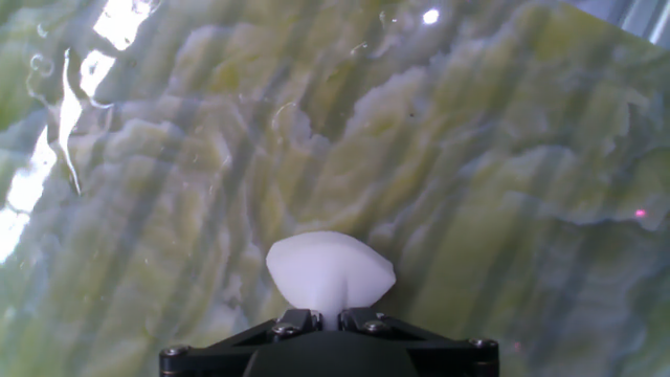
1. The spot at 543,128 — depth, in metres? Round it. Number only.
0.27
2. What depth would a depth sensor at the camera report for the spot at 34,303, in metres? Round it. Number only.
0.28
3. For the log: distance between the spot at 620,198 and the spot at 543,128, in metres? Round it. Number only.
0.06
4. how far the spot at 417,180 from the spot at 405,291
Answer in metres. Round it. Number only.
0.06
5. I need to know: is the spot at 417,180 over 0.12 meters from the camera? (yes/no)
Yes
6. Distance of the spot at 620,198 from the lens, in metres? Round it. Number only.
0.27
7. Estimate the camera's range to the spot at 405,291. Answer in metres. Round it. Number only.
0.27
8. what depth is the spot at 414,29 at
Answer in metres. Round it. Number only.
0.27
